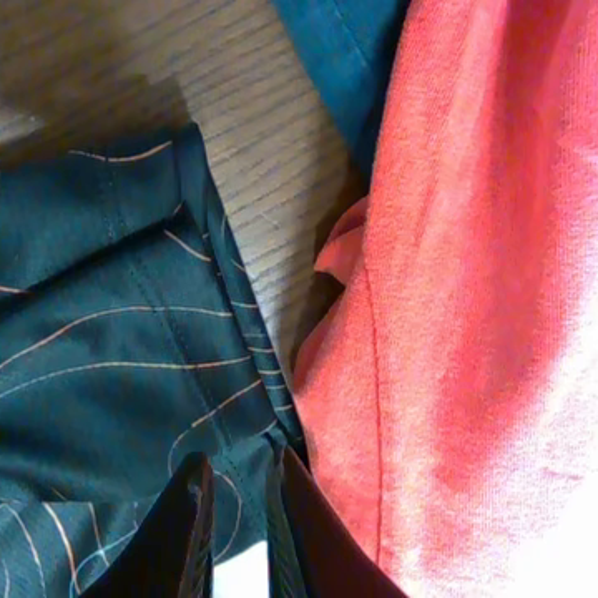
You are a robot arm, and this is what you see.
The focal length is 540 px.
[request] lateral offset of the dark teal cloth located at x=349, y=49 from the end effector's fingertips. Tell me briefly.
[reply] Approximately 0.028 m to the right.
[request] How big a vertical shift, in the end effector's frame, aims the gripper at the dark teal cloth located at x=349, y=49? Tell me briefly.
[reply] You need 0.072 m up.
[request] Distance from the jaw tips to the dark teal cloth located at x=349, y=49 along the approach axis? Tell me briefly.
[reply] Approx. 0.075 m.
